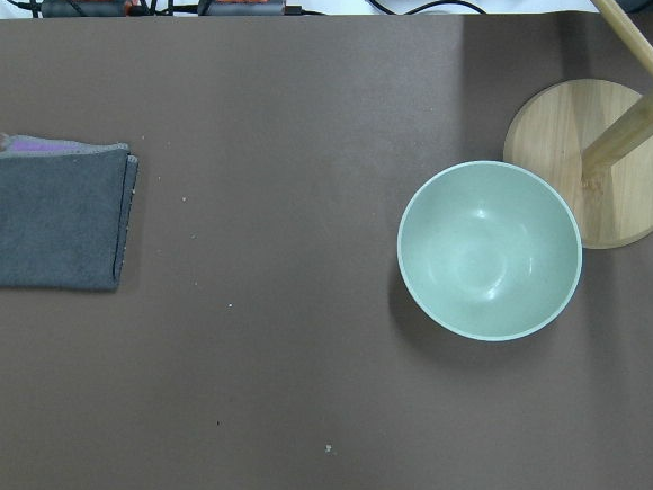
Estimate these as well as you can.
Planning a pinch grasp on the green bowl at column 491, row 250: how wide is it, in inches? Answer: Around 5.3in
I'd like the distance from the camera to the green bowl at column 491, row 250. In inches, please. Answer: Around 16.7in
